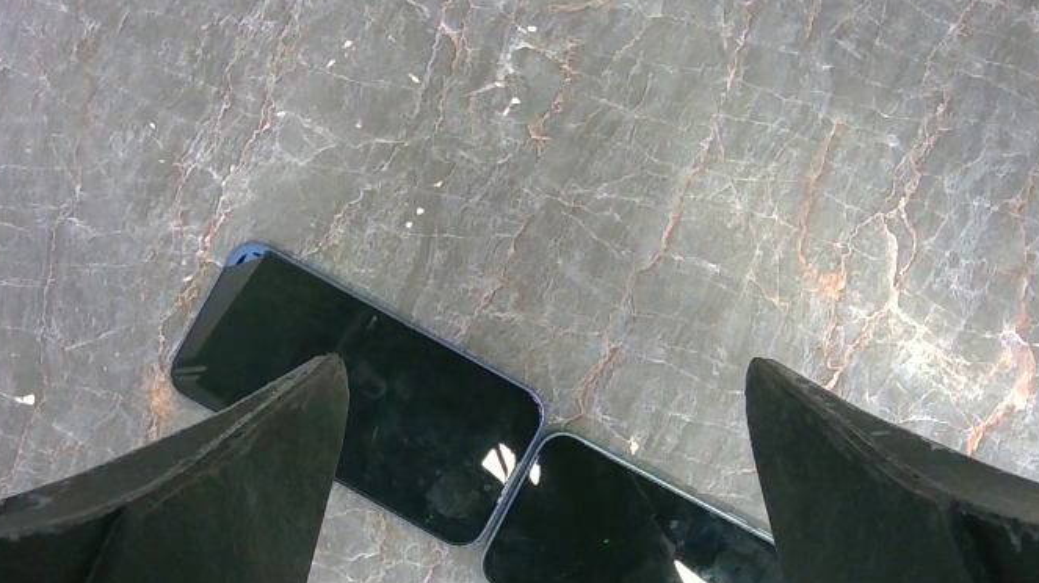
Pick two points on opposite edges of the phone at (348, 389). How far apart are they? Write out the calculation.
True span ~ 14.6 cm
Opposite edges: (202, 309), (511, 479)
Span in pixels = sqrt((511 - 202)**2 + (479 - 309)**2) = 353 px
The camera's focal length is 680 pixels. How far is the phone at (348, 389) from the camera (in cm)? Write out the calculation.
Distance = focal length * true span / span in pixels = 680 * 14.6 / 353 = 28.1 cm
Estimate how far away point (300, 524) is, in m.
0.120
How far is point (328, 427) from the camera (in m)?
0.136
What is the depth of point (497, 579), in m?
0.277
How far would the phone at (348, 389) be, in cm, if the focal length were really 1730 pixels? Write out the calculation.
Distance = focal length * true span / span in pixels = 1730 * 14.6 / 353 = 71.6 cm
